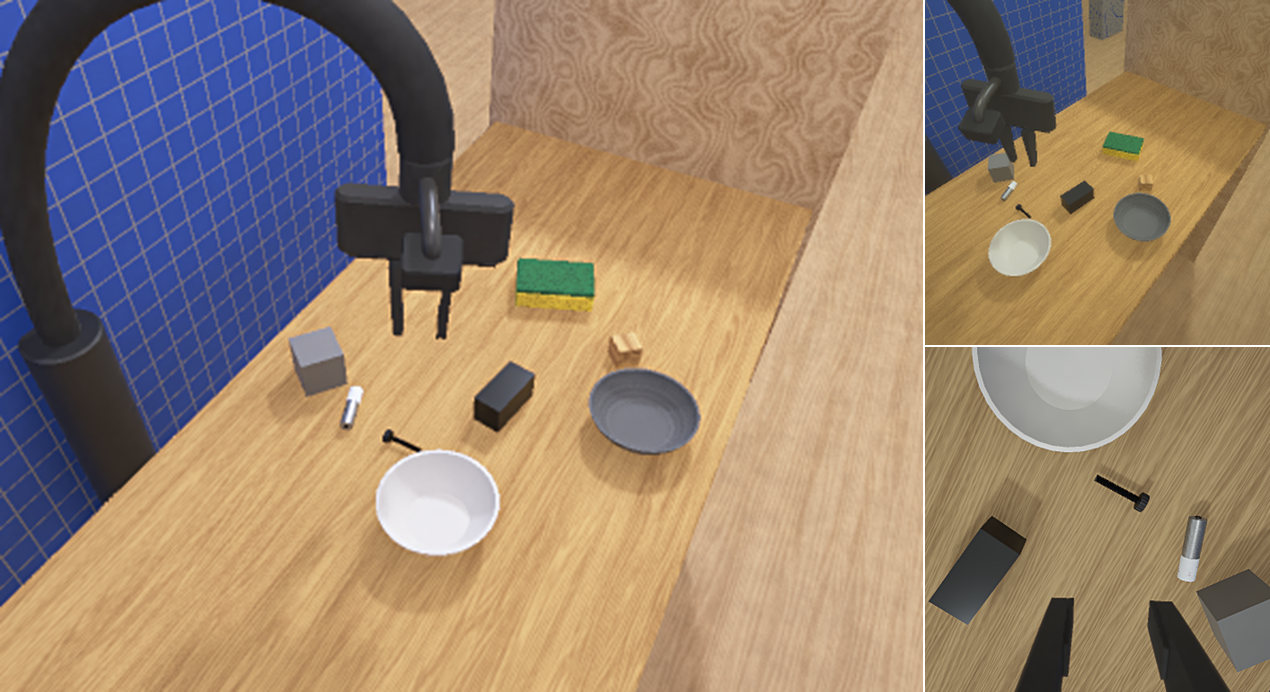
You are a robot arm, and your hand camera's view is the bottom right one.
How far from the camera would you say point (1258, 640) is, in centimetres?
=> approximately 26.2 centimetres
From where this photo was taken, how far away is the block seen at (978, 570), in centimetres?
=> approximately 25.0 centimetres
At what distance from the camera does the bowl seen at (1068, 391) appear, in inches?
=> approximately 9.9 inches
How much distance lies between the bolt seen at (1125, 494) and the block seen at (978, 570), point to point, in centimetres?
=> approximately 11.8 centimetres
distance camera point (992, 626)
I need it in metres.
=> approximately 0.300 metres
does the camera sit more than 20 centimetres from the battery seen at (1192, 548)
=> yes
